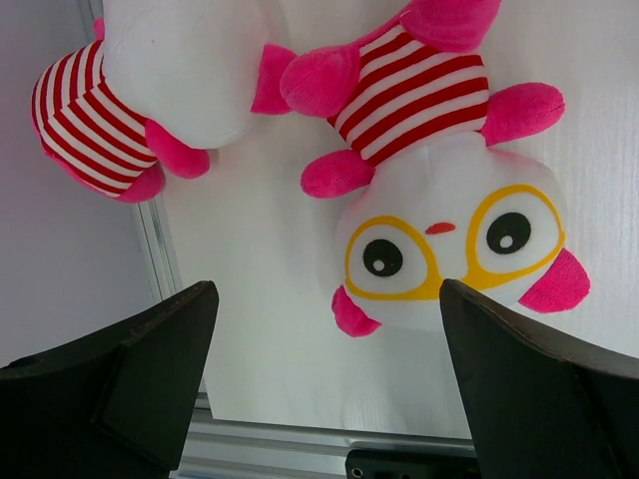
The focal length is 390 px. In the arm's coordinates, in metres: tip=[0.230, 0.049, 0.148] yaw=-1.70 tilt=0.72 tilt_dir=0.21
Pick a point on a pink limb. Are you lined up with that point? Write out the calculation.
Pink limb: at (340, 172)
Where the gripper would land if lowered straight down: (360, 254)
Offset right in the picture: about -0.013 m
Offset up in the picture: about 0.042 m
Picture right, in the arm's axes = (cos(yaw), sin(yaw)) = (cos(-1.70), sin(-1.70)) = (-0.129, -0.992)
Picture up, in the arm's axes = (-sin(yaw), cos(yaw)) = (0.992, -0.129)
Move = offset right * picture right + offset up * picture up = -0.013 * (-0.129, -0.992) + 0.042 * (0.992, -0.129) = (0.043, 0.007) m
New position = tip + move = (0.230, 0.049) + (0.043, 0.007) = (0.273, 0.056) m
Length of the move = sqrt(0.043^2 + 0.007^2) = 0.044 m
Lined up (within 0.02 m)? 0.044 >= 0.02, so no
